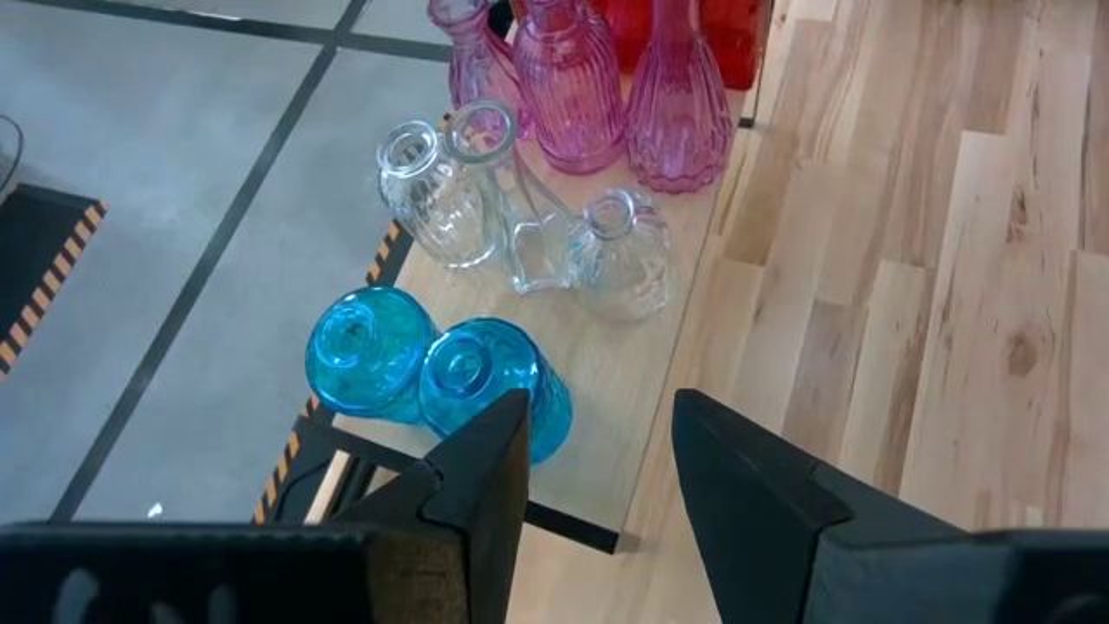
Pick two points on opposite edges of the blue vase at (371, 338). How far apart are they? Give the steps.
Physical size ≈ 6.5 cm
Endpoints: (358, 415), (381, 288)
Size in pixels = √((381 - 358)² + (415 - 288)²) = 129 px
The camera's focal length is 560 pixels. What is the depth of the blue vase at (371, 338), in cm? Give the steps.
Depth = focal length · physical size / size in pixels = 560 · 6.5 / 129 = 28.2 cm
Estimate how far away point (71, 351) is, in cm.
172.1
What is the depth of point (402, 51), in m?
1.939
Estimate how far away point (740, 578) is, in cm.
7.9
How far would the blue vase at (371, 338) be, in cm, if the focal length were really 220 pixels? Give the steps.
Depth = focal length · physical size / size in pixels = 220 · 6.5 / 129 = 11.1 cm
